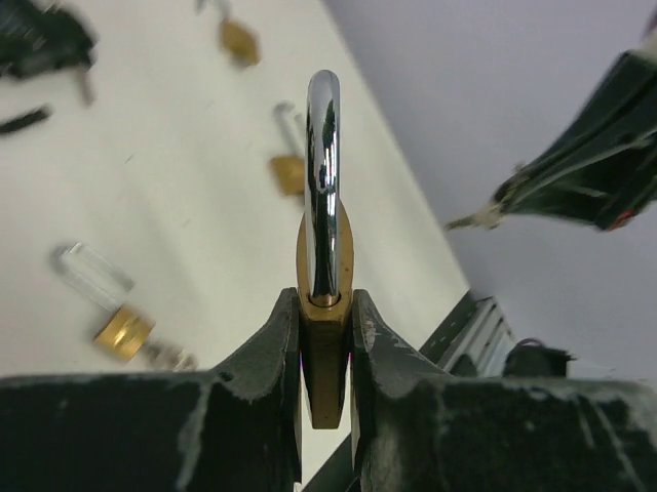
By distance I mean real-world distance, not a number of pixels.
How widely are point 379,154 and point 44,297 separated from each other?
0.52 m

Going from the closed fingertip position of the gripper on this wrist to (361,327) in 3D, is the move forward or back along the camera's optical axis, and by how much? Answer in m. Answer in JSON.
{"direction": "back", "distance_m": 0.047}

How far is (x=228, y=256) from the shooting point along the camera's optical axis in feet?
1.18

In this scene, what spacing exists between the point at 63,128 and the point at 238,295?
7.30 inches

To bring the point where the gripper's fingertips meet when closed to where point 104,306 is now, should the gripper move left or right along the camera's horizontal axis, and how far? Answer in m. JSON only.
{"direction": "left", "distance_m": 0.153}

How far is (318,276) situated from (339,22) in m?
0.84

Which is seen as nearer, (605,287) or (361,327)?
(361,327)

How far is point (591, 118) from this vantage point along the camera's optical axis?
25.5cm

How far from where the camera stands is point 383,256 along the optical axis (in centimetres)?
55.1

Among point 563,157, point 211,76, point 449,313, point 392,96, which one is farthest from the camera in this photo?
point 392,96

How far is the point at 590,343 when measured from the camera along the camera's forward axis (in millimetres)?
698

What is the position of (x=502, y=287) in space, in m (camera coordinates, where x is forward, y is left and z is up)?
(0.760, -0.319, -0.081)

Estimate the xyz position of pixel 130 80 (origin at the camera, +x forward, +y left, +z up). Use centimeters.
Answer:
(35.5, 18.3, 14.8)

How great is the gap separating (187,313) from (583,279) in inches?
25.78

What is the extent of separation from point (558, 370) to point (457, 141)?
0.44 meters

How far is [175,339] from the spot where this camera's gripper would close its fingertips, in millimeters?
194

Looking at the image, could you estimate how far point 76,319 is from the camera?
0.831ft

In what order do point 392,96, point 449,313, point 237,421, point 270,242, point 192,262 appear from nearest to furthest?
point 237,421 < point 192,262 < point 270,242 < point 449,313 < point 392,96

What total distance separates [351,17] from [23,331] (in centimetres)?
78.0

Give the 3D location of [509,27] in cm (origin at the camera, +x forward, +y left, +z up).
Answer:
(64.6, -28.5, 35.6)

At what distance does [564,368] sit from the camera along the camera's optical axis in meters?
0.44

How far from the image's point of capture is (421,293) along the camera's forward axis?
587mm

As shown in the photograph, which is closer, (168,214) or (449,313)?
(168,214)

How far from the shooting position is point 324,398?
115mm

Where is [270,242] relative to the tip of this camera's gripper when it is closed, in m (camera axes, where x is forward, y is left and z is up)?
(0.256, 0.063, 0.022)

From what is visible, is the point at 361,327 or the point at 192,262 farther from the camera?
the point at 192,262

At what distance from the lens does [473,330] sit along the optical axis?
66.8 centimetres
